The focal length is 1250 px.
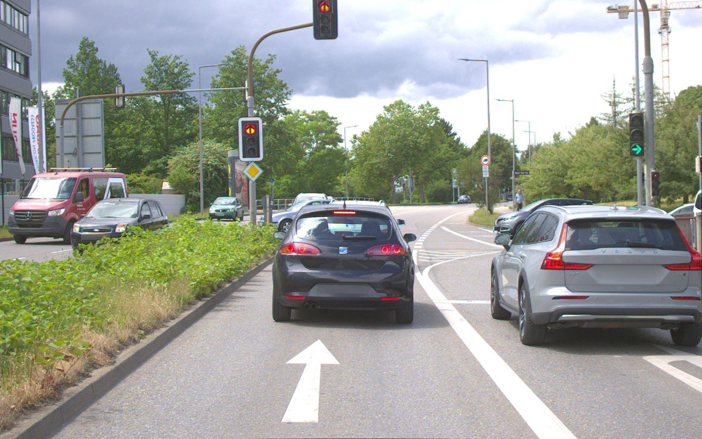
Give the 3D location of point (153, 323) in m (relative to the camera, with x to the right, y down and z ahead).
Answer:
(-2.00, 1.10, 12.86)

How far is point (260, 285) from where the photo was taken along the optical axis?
21825mm

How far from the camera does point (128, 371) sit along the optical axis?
10355 millimetres

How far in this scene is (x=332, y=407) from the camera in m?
9.35

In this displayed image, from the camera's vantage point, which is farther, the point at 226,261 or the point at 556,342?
the point at 226,261

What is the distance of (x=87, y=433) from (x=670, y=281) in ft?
20.3

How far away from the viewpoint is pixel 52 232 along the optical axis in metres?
38.9

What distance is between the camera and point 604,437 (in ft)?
27.4

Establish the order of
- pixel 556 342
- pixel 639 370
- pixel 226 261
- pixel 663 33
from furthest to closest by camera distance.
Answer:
pixel 663 33 → pixel 226 261 → pixel 556 342 → pixel 639 370

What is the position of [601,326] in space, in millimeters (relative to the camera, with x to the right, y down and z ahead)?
(2430, 1063, 12043)

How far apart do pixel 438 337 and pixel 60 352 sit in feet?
18.7

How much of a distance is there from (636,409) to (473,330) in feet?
18.6

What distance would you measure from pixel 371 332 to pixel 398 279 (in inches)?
29.1

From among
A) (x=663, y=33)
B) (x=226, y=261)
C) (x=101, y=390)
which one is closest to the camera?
(x=101, y=390)

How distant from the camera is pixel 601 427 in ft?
28.5

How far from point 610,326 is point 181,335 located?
14.9 ft

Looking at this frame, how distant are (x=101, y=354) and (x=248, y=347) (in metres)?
2.93

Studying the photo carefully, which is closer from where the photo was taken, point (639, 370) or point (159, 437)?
point (159, 437)

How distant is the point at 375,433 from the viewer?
840cm

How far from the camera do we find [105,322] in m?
11.8

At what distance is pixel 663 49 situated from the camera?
23.2m

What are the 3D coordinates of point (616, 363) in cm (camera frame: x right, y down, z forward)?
(259, 142, 1210)

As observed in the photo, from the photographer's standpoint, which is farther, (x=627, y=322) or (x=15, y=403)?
(x=627, y=322)
